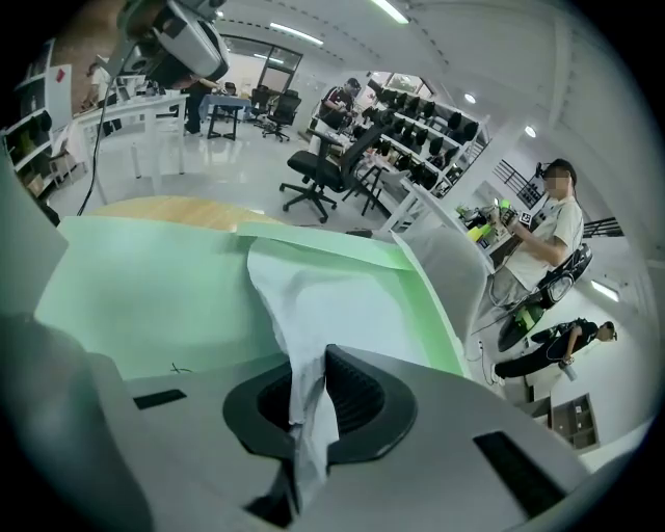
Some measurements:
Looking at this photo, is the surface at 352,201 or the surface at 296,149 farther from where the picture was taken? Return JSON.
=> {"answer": "surface at 296,149"}
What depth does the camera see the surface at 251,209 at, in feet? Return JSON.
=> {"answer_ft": 4.1}
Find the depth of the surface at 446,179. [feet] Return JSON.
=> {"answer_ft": 5.4}
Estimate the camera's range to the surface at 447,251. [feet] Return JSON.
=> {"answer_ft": 1.6}
